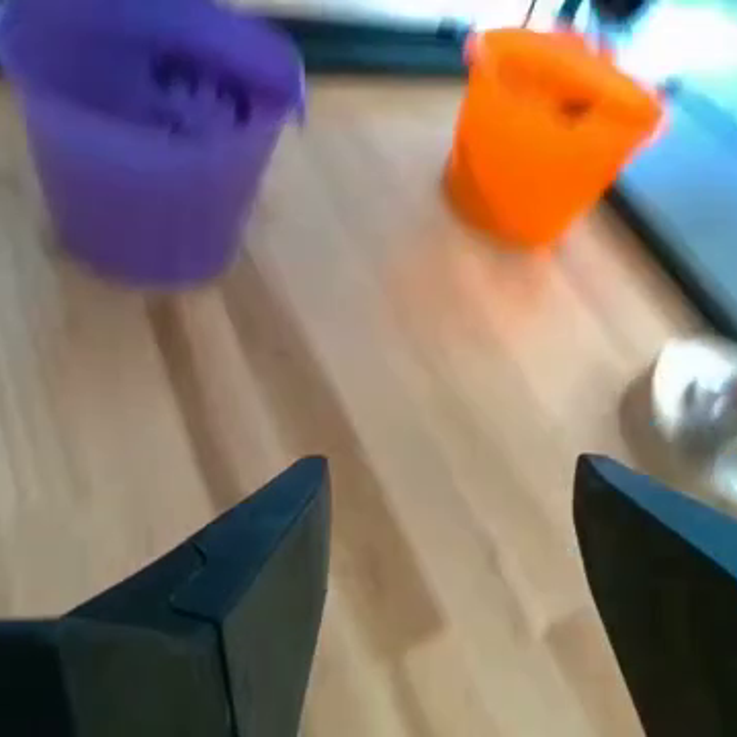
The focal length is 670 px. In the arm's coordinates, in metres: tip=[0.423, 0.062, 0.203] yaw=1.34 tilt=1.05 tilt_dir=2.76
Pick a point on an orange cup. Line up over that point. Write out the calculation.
Orange cup: at (551, 125)
Spot straight below the gripper: (288, 730)
Gap right in the image ≈ 0.119 m
Gap up in the image ≈ 0.339 m
Image right, in the arm's axes = (cos(yaw), sin(yaw)) = (cos(1.34), sin(1.34)) = (0.229, 0.973)
Image up, in the arm's axes = (-sin(yaw), cos(yaw)) = (-0.973, 0.229)
Move = gap right × image right + gap up × image up = 0.119 × (0.229, 0.973) + 0.339 × (-0.973, 0.229) = (-0.303, 0.193) m
New position = tip + move = (0.423, 0.062) + (-0.303, 0.193) = (0.120, 0.255) m
Length of the move = √((-0.303)² + 0.193²) = 0.359 m
Lined up before the move (within 0.02 m)? 0.359 ≥ 0.02, so no
